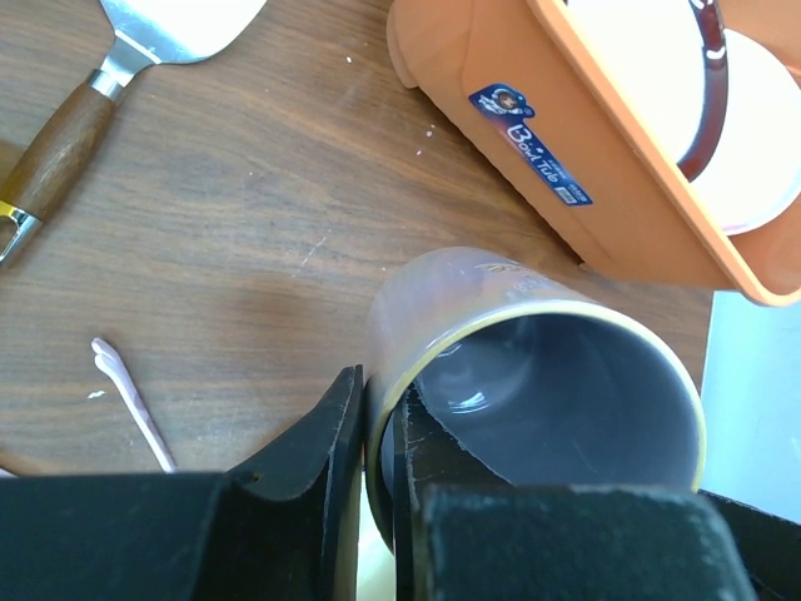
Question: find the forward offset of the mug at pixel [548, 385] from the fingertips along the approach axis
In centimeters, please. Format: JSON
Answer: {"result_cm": 2.6}

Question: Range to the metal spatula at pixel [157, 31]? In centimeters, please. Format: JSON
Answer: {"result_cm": 28.9}

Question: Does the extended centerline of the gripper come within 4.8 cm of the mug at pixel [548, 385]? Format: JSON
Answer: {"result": false}

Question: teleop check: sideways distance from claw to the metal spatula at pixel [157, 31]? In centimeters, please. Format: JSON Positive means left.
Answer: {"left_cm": 14.1}

